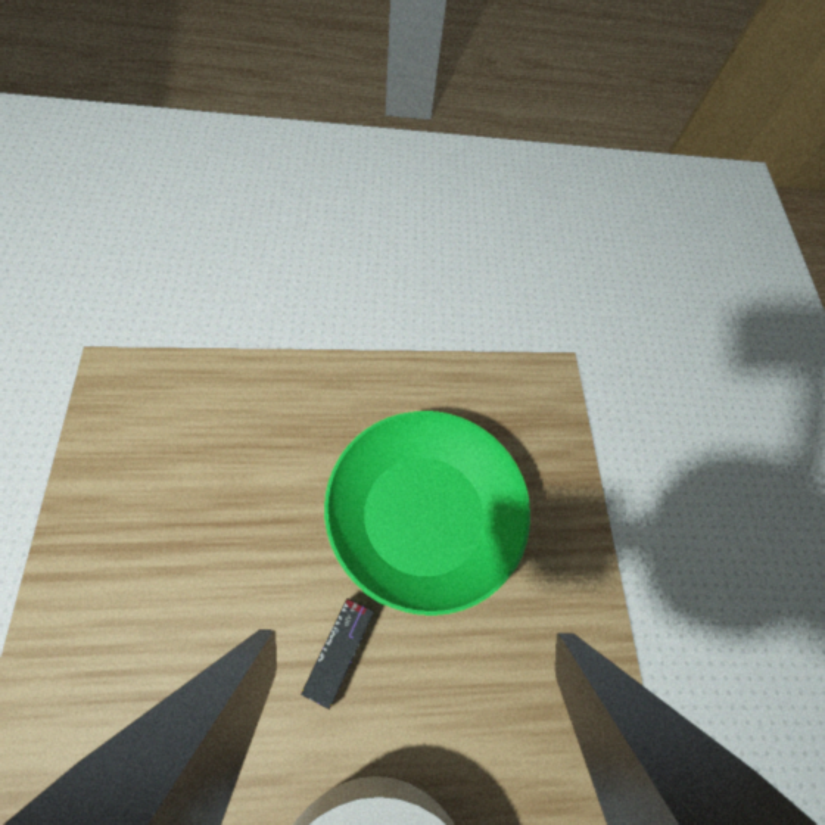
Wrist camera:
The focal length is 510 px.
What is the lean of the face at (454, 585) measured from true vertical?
46°

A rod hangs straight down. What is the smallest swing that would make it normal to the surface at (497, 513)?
43°

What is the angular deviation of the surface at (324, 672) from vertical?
90°

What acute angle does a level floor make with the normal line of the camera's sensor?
64°

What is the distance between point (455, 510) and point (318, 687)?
139 mm

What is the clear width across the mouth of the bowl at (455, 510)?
130 mm

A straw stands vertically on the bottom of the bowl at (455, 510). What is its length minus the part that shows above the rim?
26 mm

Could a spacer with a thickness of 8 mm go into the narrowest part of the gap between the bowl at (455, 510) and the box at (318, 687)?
Yes

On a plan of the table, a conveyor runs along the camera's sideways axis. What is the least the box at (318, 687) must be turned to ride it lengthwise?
66°

